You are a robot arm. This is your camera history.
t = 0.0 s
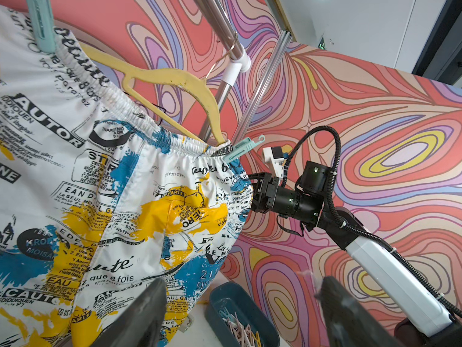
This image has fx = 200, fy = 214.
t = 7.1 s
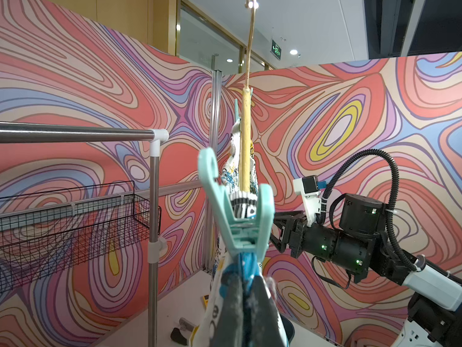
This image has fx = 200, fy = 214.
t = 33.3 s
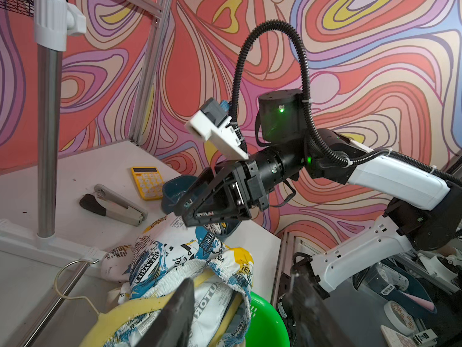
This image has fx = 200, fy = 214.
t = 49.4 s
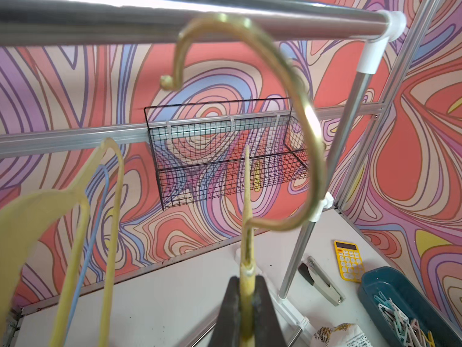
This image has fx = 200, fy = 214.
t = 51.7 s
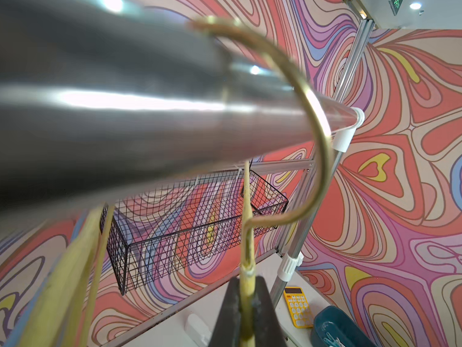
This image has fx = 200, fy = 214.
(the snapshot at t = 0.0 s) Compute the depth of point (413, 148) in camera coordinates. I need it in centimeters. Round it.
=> 59 cm.
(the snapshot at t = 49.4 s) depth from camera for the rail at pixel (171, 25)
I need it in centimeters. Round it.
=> 10 cm.
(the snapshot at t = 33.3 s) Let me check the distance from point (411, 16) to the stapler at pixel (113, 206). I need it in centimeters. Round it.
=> 88 cm.
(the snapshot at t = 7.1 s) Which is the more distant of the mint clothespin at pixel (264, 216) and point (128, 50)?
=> Point (128, 50).
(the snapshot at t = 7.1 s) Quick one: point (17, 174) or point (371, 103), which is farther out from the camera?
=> Point (371, 103).
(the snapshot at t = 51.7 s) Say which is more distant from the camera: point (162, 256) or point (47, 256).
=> Point (162, 256).
